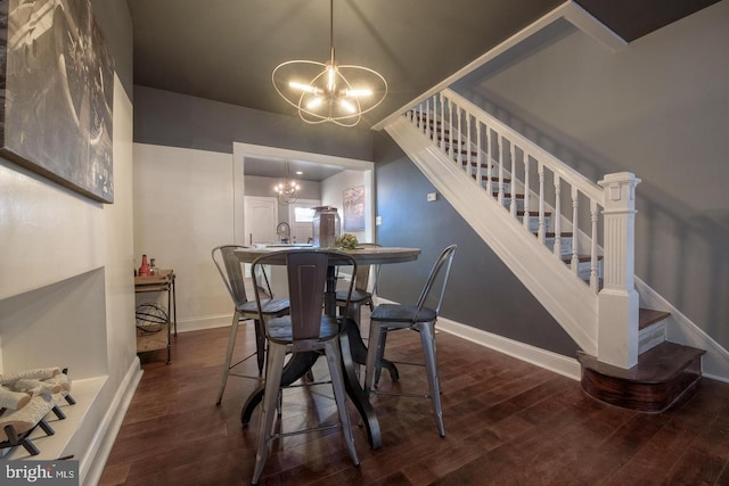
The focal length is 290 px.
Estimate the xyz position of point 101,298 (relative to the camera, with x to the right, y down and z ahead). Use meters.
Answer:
(-1.27, 0.27, 1.41)

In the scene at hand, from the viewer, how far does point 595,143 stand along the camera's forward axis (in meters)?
2.64

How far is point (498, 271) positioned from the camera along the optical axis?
2.68m

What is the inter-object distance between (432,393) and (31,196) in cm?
174

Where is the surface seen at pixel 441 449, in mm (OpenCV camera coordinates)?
(371, 994, 1410)

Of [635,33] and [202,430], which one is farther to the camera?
[635,33]

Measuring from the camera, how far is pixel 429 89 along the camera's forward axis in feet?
10.7

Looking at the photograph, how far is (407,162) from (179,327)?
3334mm

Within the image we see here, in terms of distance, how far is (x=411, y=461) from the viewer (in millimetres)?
1328

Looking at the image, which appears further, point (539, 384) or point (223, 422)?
point (539, 384)

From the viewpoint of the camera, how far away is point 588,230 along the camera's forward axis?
272cm

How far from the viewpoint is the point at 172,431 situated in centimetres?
155

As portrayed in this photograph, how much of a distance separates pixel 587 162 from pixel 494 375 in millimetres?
2105

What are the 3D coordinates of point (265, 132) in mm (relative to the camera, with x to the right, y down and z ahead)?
(-1259, -1412, 3738)

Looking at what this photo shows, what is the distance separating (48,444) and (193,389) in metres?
1.07

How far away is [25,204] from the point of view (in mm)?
829

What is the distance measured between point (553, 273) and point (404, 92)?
2467 millimetres

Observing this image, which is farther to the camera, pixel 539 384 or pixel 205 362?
pixel 205 362

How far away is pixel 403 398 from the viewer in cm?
187

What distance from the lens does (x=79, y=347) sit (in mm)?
1345

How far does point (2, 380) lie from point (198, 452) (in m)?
0.79

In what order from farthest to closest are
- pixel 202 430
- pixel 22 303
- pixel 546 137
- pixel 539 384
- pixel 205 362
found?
pixel 546 137 → pixel 205 362 → pixel 539 384 → pixel 202 430 → pixel 22 303

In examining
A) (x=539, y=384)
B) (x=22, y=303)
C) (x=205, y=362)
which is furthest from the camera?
(x=205, y=362)
